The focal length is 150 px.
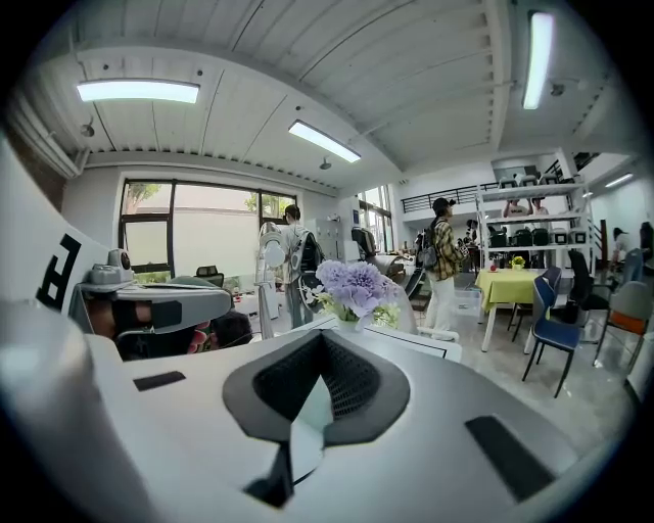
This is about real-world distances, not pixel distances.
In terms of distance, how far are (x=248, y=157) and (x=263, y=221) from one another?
1.226 m

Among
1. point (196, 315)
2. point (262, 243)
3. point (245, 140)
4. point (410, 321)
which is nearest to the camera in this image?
point (196, 315)

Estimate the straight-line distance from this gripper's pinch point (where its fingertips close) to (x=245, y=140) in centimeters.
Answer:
271.2

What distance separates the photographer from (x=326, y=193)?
12.015ft

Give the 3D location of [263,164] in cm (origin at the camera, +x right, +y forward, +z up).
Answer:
(-118.0, 250.6, 174.2)

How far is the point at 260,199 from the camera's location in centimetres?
290.9

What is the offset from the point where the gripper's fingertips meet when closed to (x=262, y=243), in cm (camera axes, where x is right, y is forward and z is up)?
(-14.9, 25.1, 8.9)

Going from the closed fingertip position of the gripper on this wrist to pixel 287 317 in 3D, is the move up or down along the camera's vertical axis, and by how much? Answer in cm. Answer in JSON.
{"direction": "down", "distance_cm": 94.3}

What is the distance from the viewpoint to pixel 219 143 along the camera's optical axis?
5.582ft

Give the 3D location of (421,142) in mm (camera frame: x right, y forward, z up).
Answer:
(1563, 1954, 1912)

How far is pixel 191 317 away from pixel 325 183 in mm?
3918

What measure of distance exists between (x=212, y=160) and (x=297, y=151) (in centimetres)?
146.2

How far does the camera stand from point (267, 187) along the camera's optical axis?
9.456 ft

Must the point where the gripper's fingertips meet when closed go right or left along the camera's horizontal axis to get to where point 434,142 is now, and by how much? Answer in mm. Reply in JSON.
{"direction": "right", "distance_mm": 1795}

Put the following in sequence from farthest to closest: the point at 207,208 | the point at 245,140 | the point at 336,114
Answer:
the point at 207,208, the point at 245,140, the point at 336,114

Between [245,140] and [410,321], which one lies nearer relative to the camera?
[410,321]

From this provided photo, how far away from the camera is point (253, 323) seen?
2.260 m

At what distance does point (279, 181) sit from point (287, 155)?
629 mm

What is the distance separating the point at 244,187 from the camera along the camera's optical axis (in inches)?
106.70

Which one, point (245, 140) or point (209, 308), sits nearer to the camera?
point (209, 308)

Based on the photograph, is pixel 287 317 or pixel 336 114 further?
pixel 287 317

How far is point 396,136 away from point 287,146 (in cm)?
170.8

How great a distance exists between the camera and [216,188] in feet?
7.787

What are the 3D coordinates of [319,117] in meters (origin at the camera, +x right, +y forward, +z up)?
(-0.091, 1.541, 1.762)

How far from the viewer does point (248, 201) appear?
280.3 cm

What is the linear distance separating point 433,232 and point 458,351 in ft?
4.661

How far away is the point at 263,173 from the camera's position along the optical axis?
8.520ft
